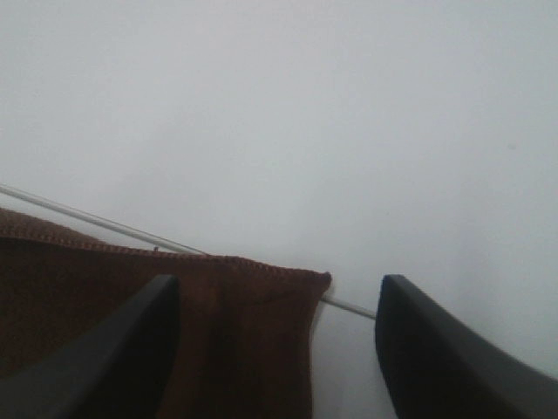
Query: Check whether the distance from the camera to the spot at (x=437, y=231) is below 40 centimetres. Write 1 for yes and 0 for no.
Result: 1
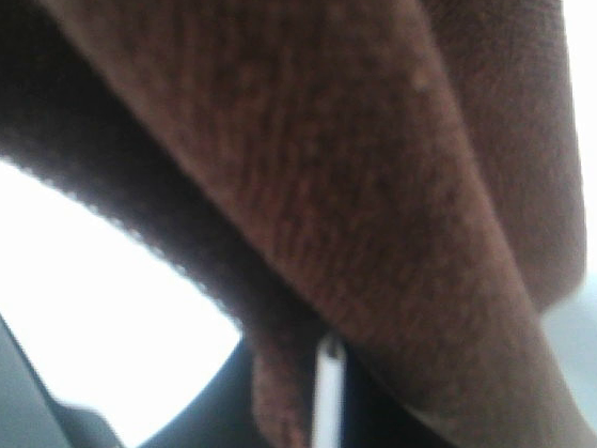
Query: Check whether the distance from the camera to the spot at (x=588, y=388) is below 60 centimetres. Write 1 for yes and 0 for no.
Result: 1
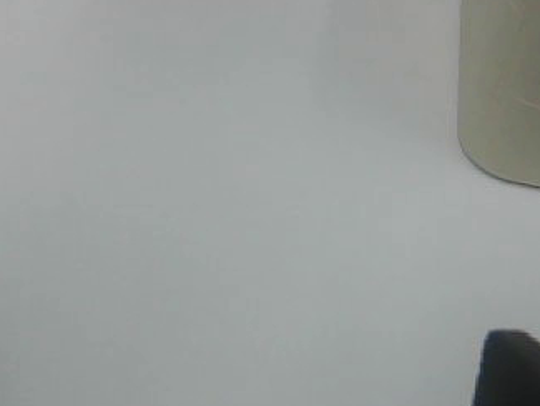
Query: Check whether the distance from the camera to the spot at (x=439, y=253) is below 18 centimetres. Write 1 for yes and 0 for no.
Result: 0
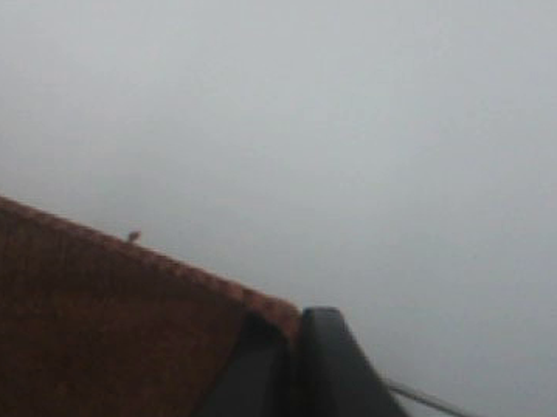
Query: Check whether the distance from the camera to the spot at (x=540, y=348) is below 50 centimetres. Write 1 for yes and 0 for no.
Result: 1
